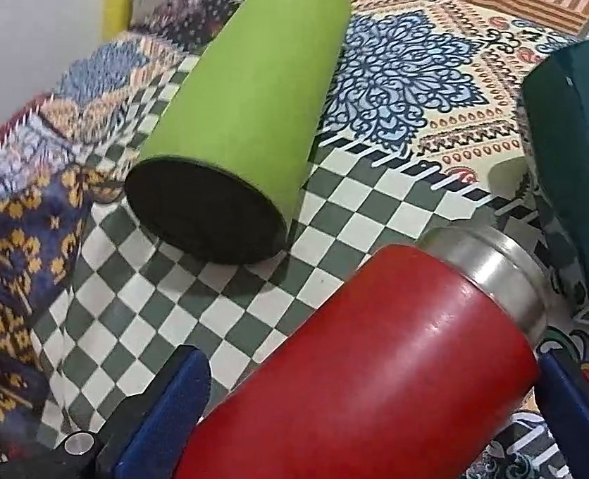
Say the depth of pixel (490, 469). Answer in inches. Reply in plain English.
It's 4.6 in away.
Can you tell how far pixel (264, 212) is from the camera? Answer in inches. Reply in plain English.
Somewhere near 5.9 in.
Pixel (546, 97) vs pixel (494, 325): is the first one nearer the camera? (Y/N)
N
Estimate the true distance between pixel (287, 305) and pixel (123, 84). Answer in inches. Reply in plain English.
roughly 14.5 in
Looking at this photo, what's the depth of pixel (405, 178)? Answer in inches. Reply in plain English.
About 7.4 in.
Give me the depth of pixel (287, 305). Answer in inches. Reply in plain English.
Approximately 6.7 in.
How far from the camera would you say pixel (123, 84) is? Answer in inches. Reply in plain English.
About 16.7 in.
